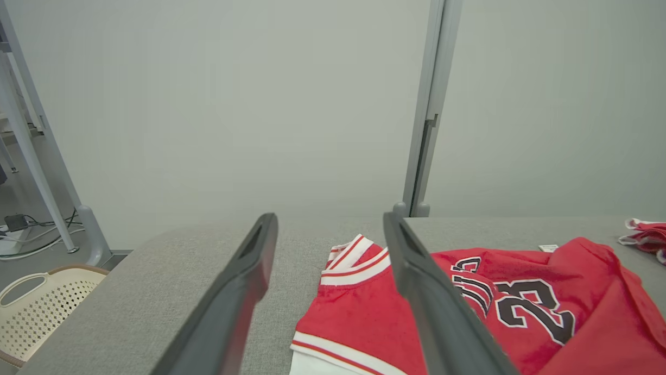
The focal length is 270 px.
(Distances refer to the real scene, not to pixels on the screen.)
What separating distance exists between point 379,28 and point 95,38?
651 millimetres

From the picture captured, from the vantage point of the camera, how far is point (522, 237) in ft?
1.388

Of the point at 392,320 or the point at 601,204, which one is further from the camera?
the point at 601,204

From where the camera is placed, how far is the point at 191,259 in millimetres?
381

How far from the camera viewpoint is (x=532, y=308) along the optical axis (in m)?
0.258

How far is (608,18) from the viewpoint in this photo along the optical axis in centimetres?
60.9

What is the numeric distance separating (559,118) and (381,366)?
842 mm

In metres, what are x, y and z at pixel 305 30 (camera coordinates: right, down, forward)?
(-0.063, -0.358, 0.620)

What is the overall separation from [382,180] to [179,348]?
2.467 feet

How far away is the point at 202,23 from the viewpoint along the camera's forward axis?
60.5cm

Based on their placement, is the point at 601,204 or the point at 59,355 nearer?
the point at 59,355

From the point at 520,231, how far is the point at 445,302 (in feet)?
1.582

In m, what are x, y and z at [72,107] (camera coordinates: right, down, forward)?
(-0.666, -0.206, 0.664)

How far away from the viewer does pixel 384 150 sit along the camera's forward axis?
0.746 meters

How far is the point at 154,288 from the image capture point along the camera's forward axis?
32.8cm

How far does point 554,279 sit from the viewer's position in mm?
290

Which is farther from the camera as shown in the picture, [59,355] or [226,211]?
[226,211]

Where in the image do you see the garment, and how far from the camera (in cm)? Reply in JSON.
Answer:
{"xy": [511, 338], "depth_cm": 23.9}

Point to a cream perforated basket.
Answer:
(27, 309)
